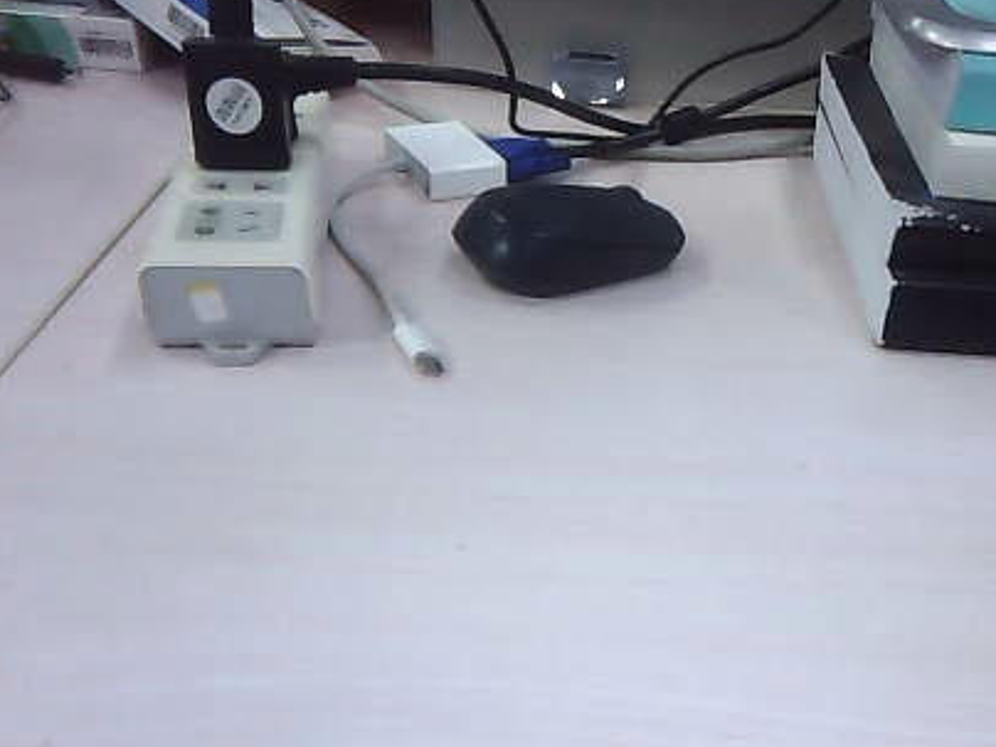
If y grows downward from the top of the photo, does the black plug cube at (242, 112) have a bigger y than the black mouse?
no

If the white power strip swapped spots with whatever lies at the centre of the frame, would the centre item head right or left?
left

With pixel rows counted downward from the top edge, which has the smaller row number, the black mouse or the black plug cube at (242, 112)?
the black plug cube

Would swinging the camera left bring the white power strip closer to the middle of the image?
yes

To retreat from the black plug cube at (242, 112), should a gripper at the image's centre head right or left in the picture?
right

